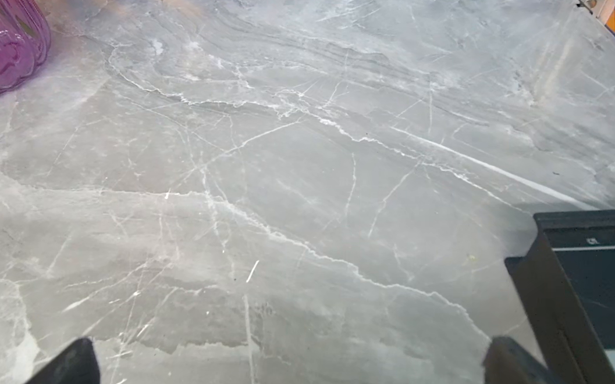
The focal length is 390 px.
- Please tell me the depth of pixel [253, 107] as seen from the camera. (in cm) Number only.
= 27.5
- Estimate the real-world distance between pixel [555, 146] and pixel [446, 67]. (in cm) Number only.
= 9.2
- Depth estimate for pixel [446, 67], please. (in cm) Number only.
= 29.8
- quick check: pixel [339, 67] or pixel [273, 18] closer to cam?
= pixel [339, 67]
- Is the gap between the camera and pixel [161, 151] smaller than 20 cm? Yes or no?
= no
